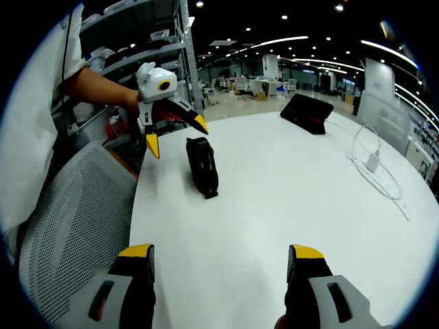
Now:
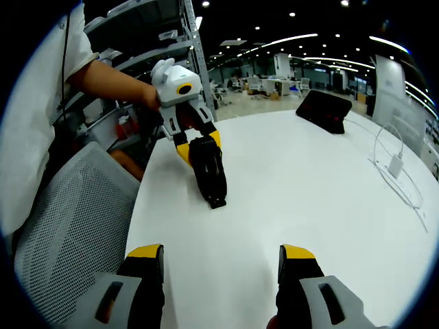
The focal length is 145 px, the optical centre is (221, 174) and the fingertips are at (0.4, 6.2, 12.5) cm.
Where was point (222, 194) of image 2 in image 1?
[215, 186]
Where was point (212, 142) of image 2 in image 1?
[205, 142]
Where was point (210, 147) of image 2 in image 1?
[205, 146]
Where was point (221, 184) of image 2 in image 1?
[214, 178]
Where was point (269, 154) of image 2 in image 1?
[255, 153]
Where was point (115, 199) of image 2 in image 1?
[115, 196]
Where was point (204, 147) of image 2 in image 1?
[199, 147]
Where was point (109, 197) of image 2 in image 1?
[109, 194]
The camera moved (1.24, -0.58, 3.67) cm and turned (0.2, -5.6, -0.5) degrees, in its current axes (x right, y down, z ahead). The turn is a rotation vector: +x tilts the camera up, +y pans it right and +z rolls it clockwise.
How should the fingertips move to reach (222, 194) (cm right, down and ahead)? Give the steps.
Match in image 1: (215, 186)
Lens distortion: small
Corrected for the turn = (215, 186) rotated by (-0.2, 5.6, 0.5) degrees = (229, 187)
Disparity in x = 229 - 222 = 7 px, too small to triangulate
Depth by eye: about 21.9 cm
Right of the camera: about 0.3 cm
Down from the camera: about 3.0 cm
From the fingertips = (right, down, depth) - fingertips = (0.3, 3.0, 21.9) - (0.4, 6.2, 12.5) = (-0.1, -3.2, 9.4) cm
Between the fingers? no
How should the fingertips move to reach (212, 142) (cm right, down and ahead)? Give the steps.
Match in image 1: (205, 142)
Lens distortion: small
Corrected for the turn = (205, 142) rotated by (-0.2, 5.6, 0.5) degrees = (220, 143)
Disparity in x = 220 - 212 = 8 px, too small to triangulate
Depth by eye: about 20.8 cm
Right of the camera: about -1.3 cm
Down from the camera: about -4.8 cm
From the fingertips = (right, down, depth) - fingertips = (-1.3, -4.8, 20.8) - (0.4, 6.2, 12.5) = (-1.7, -11.0, 8.3) cm
Between the fingers? no
